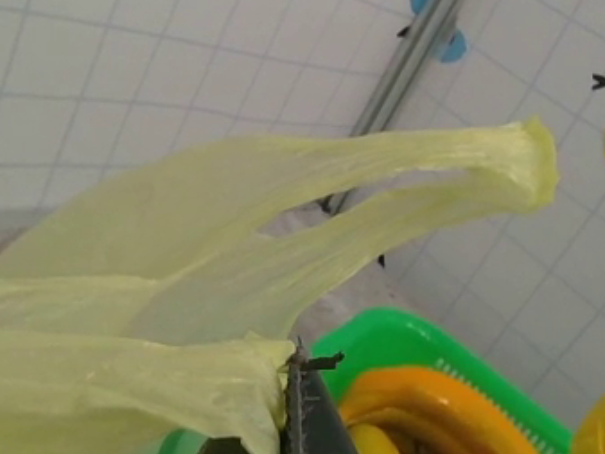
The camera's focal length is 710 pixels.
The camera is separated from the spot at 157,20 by 25.7 inches.
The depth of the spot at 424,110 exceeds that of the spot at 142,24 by 11.5 inches.
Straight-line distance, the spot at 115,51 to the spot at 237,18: 5.5 inches.
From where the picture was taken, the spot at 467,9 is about 34.8 inches away.
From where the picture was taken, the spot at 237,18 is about 28.1 inches away.
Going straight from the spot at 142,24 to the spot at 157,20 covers 0.6 inches.
